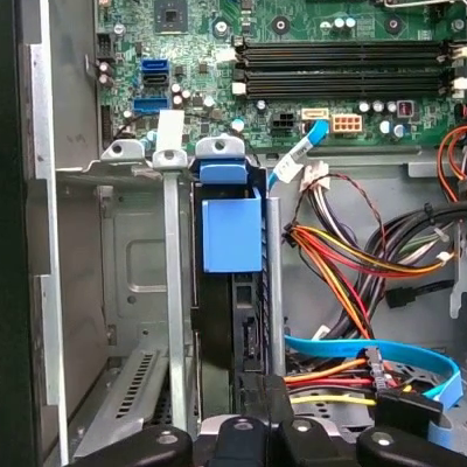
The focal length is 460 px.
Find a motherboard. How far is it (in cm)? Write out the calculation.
Position in the image: (259, 32)
Opposite edges: (97, 39), (464, 39)
Apparent size = 464 - 97 = 367 px
True size: about 24.1 cm
Distance from the camera = focal length * true size / apparent size = 460 * 24.1 / 367 = 30.2 cm
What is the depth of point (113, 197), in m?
0.32
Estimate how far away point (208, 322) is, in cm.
17.1
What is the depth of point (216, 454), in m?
0.10
